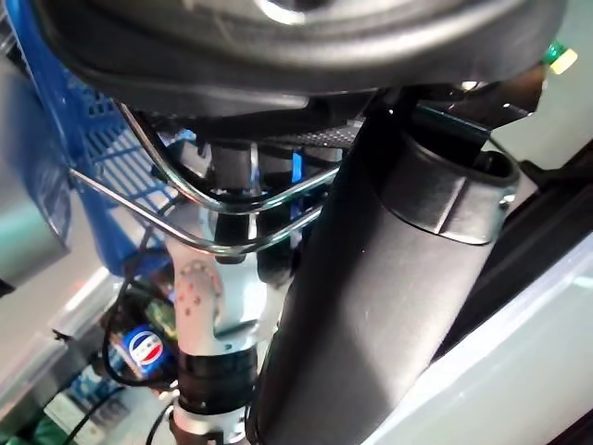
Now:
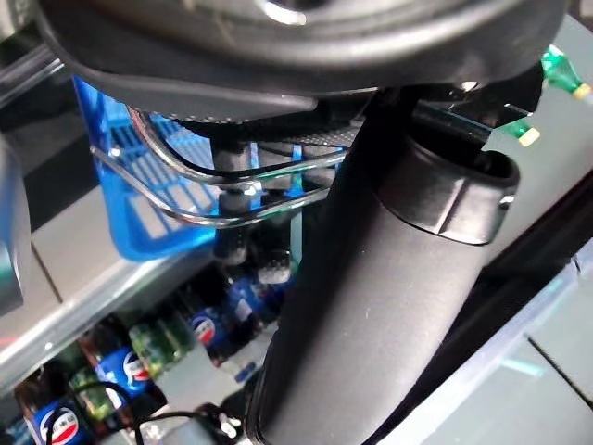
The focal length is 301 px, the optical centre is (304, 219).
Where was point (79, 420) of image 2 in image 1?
[162, 341]
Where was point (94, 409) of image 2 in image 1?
[174, 331]
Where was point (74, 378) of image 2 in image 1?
[150, 307]
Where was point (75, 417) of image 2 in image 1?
[159, 339]
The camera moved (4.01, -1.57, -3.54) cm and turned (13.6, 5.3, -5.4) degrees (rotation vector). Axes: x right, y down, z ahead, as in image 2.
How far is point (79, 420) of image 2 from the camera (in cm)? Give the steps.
Match in image 1: (162, 341)
Lens distortion: small
With the camera's turn undone = (162, 341) rotated by (-13.6, -5.3, 5.4) degrees = (86, 426)
Shift in x = 86 − 79 = 7 px, too small to triangulate
Depth by eye ≈ 48.1 cm
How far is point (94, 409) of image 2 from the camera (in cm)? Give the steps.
Match in image 1: (174, 331)
Lens distortion: small
With the camera's turn undone = (174, 331) rotated by (-13.6, -5.3, 5.4) degrees = (104, 413)
Shift in x = 104 − 94 = 10 px
Pixels from centre = 104 − 304 = -200 px
Depth = (focal length × move right − pixels from centre × move ahead) / shift = (301 × 4.01 − (-200) × (-3.54)) / 10 = (1207.01 − 708) / 10 = 499.01 / 10 = 49.9 cm
